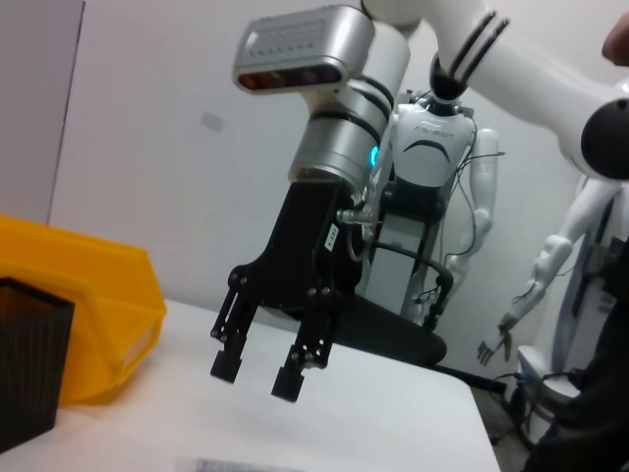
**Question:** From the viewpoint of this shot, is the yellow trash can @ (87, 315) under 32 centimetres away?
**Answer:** no

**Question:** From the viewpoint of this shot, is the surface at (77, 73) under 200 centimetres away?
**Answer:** yes

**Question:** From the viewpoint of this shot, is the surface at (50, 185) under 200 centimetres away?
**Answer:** yes

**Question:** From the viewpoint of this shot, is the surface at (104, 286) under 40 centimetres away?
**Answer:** no

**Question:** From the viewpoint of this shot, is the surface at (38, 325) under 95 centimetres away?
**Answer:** yes

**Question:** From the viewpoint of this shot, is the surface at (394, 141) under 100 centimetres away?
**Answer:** no

